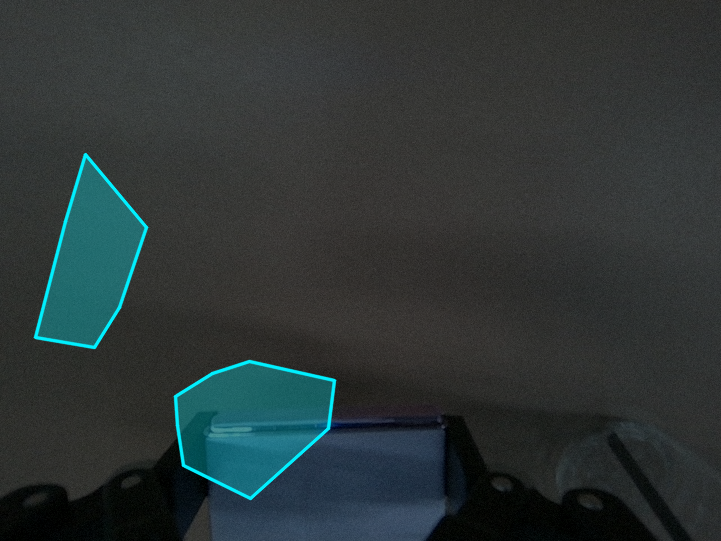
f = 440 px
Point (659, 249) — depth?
19.1 centimetres

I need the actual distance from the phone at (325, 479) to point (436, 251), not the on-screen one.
10.5 centimetres

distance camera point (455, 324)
20.2 centimetres

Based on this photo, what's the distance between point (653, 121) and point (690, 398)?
13.1 centimetres

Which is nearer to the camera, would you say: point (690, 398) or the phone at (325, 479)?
the phone at (325, 479)

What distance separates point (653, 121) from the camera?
17.9 centimetres

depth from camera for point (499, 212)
19.0 centimetres

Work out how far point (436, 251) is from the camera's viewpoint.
19.4 centimetres

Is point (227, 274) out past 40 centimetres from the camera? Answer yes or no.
no

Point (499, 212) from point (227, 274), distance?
12.5 centimetres

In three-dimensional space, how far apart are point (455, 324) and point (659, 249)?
9.5 centimetres

